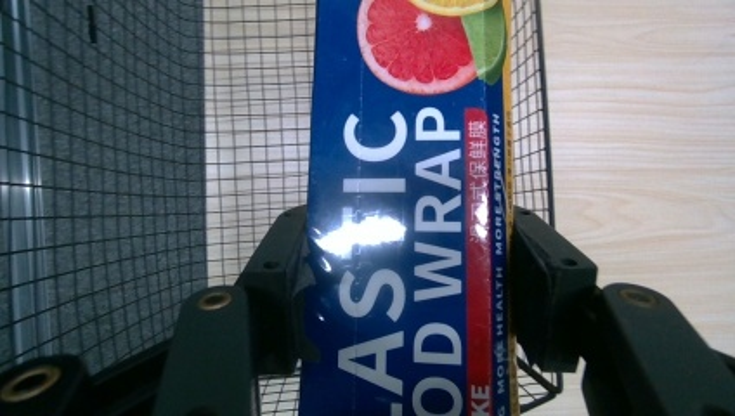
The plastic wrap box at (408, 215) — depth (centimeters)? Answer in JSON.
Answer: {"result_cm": 8.3}
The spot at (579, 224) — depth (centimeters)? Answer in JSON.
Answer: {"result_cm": 36.0}
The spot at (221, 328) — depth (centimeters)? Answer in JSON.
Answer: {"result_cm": 6.1}
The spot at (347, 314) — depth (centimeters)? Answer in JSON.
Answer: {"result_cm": 8.2}
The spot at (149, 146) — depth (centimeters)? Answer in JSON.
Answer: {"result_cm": 85.2}
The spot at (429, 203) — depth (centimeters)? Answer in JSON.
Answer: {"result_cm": 8.3}
